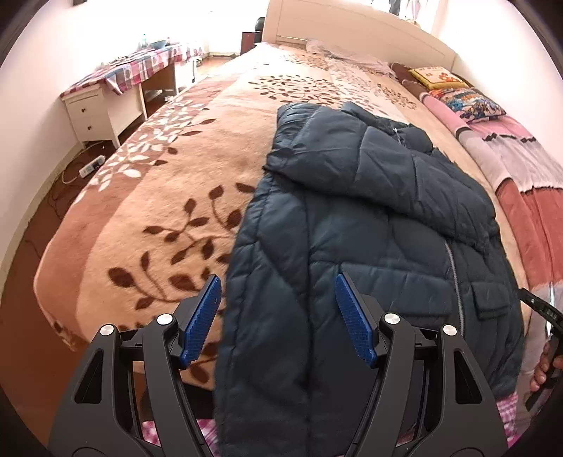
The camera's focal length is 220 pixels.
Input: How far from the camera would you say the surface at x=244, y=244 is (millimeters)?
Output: approximately 189mm
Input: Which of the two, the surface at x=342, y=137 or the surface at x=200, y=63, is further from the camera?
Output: the surface at x=200, y=63
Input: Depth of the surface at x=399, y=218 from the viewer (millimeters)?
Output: approximately 231mm
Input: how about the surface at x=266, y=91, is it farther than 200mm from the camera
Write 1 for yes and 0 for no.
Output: 1
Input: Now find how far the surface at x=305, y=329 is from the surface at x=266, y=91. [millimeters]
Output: approximately 573mm
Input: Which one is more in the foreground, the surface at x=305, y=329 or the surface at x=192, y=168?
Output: the surface at x=305, y=329
